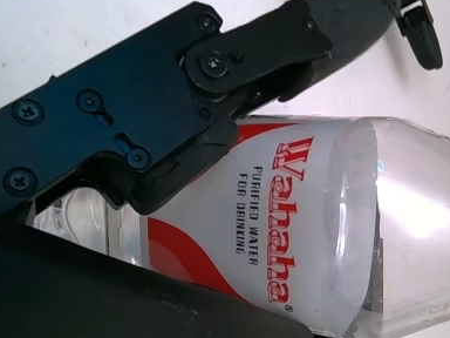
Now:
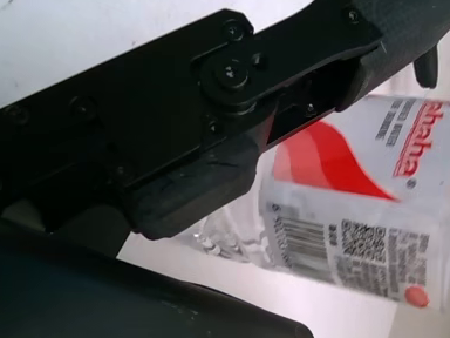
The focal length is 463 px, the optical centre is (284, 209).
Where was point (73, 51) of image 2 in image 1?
out of view
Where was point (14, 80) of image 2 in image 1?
out of view
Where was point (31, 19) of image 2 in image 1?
out of view
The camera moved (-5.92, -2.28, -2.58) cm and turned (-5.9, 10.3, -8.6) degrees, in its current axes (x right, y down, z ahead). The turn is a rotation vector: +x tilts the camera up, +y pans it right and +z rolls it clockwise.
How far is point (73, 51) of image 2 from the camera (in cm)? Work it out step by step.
Match in image 1: out of view, so can't triangulate
Depth: about 13.6 cm
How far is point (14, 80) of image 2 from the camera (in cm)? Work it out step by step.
Match in image 1: out of view, so can't triangulate
Depth: about 12.2 cm
